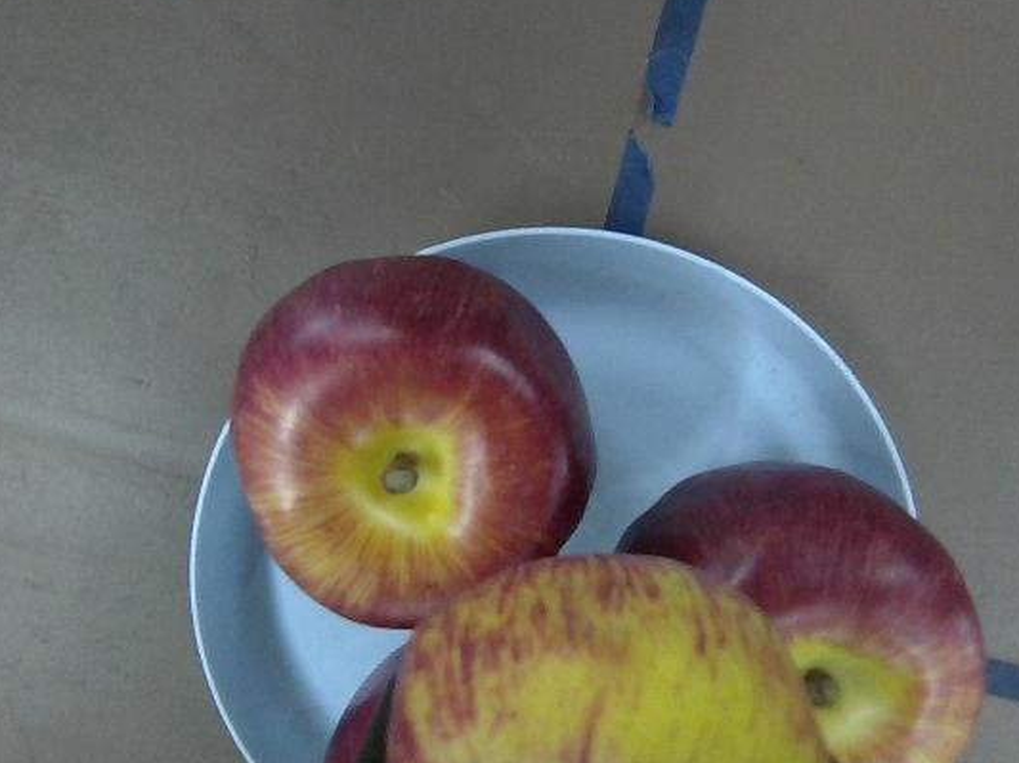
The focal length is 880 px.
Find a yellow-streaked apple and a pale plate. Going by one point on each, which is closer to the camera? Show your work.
Yellow-streaked apple: pixel (607, 706), depth ≈ 10.8 cm
Pale plate: pixel (737, 362), depth ≈ 22.2 cm
Depths: 10.8 < 22.2
Closer to the camera: yellow-streaked apple
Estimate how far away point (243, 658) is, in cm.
23.6
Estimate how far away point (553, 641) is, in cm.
11.6
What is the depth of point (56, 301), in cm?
23.6
